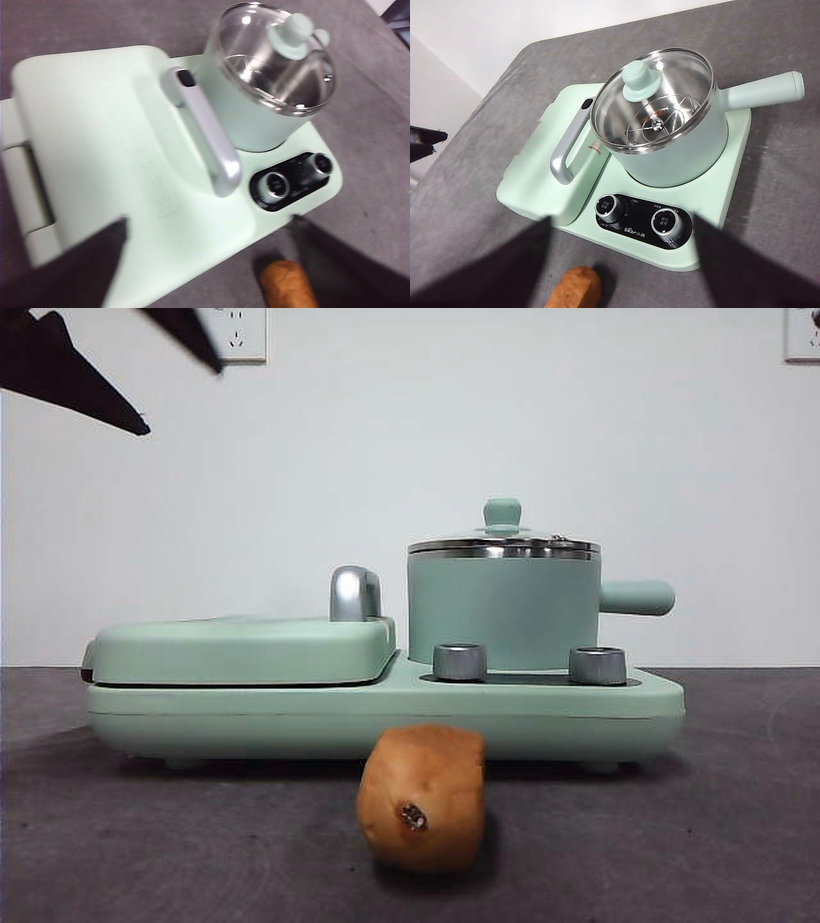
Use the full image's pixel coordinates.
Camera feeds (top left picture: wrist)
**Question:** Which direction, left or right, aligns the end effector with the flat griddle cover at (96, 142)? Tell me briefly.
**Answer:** Hmm, left.

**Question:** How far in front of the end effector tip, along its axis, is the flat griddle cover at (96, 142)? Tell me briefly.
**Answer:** 15.1 cm ahead.

